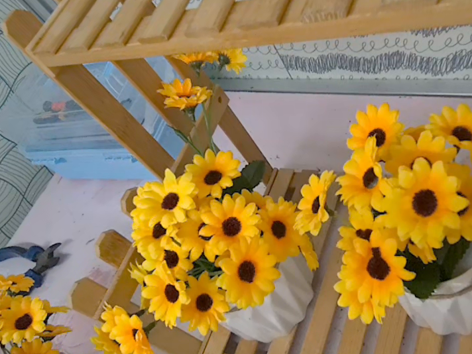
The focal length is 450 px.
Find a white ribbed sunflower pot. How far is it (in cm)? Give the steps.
Pixel: (263, 322)
Edge pixels: (242, 337), (311, 273)
Apparent size = sqrt((311 - 242)**2 + (337 - 273)**2) = 94 px
Actual size ~ 7.7 cm
Depth = focal length * actual size / apparent size = 450 * 7.7 / 94 = 36.9 cm
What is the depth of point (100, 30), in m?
0.248
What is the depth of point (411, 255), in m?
0.250
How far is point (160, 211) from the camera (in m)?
0.264
